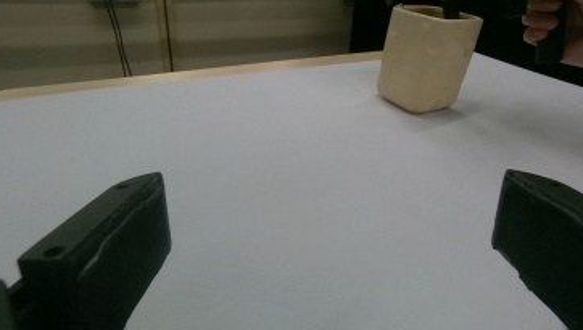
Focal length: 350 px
camera to pixel x=260, y=317 distance pls
(in millimetres) Digits only. 182
Need the camera-distance difference: the cup located at x=425, y=58 minus pixel x=413, y=309. (in millimetres) Digits only. 182
How far is pixel x=260, y=317 to the cup located at x=425, y=58? (in millimetres) Digits only. 318
Distance of pixel x=171, y=103 from camera < 800 millimeters? Reply YES or NO. YES
At what distance from the camera does pixel x=516, y=58 appear? (in millimetres) Digits only. 907
depth of pixel x=276, y=103
(in millimetres) Digits only. 409
